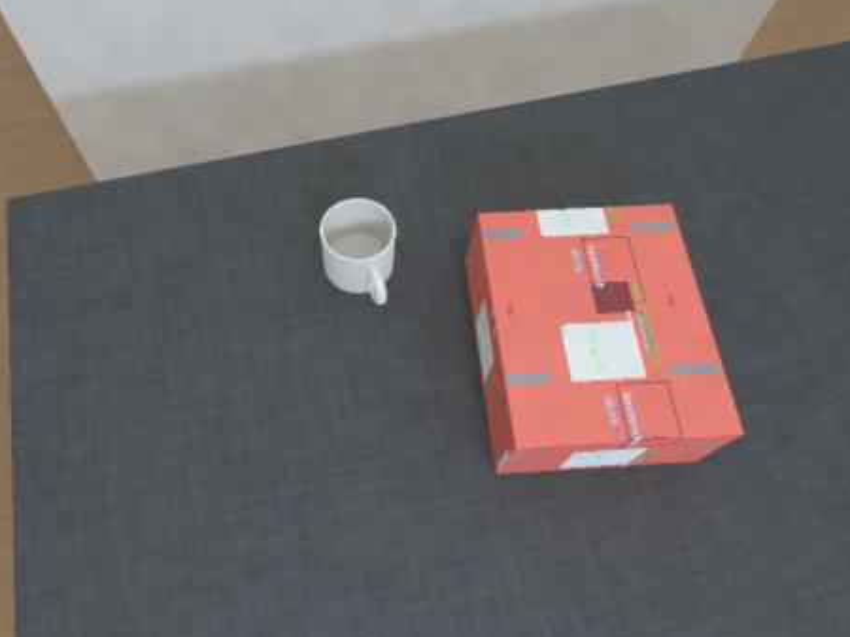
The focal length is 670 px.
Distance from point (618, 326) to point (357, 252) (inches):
10.6
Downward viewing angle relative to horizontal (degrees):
63
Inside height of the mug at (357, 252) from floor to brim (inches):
2.3
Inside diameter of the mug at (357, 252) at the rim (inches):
2.7
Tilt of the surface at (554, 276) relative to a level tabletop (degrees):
0
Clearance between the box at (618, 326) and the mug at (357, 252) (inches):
2.9
